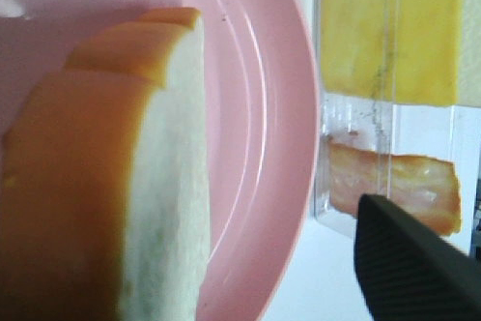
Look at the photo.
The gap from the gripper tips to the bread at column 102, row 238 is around 0.063 m.
